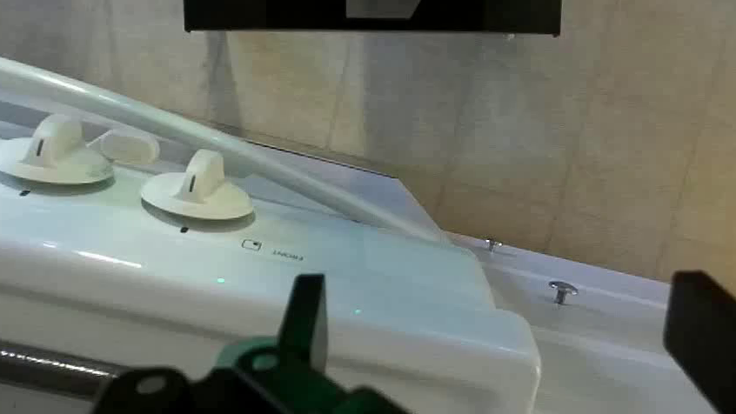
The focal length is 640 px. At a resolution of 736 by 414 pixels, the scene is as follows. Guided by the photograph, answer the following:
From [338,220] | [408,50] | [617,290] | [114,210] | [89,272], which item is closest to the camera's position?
[89,272]

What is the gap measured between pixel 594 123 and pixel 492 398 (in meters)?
0.933

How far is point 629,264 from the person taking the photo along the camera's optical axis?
115.6 centimetres

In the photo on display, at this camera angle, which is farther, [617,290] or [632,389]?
[617,290]

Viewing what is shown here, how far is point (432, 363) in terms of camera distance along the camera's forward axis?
0.270 metres

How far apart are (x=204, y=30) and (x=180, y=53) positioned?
0.062m

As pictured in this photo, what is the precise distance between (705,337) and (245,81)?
1009mm

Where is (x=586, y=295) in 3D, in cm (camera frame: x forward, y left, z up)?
(62.2, -21.5, -8.7)

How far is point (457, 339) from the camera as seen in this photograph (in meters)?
0.271

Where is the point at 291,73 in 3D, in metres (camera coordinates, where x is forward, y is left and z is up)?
(1.078, 0.127, 0.224)

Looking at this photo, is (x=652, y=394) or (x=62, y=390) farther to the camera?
(x=652, y=394)

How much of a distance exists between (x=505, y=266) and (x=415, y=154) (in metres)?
0.434

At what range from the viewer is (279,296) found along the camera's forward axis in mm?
261

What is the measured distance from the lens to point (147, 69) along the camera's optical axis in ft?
3.531

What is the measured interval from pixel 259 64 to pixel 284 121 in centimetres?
10.1

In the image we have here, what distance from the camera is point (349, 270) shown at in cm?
30.4

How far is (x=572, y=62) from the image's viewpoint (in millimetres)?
1095

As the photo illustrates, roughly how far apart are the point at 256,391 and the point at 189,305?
0.156 m

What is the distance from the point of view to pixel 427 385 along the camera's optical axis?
0.908ft

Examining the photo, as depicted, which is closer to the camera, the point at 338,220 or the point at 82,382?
the point at 82,382

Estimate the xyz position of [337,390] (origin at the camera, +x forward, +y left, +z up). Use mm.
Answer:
(103, 5, -30)

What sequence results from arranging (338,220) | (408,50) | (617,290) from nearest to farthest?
(338,220) → (617,290) → (408,50)

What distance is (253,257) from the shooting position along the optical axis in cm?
28.7
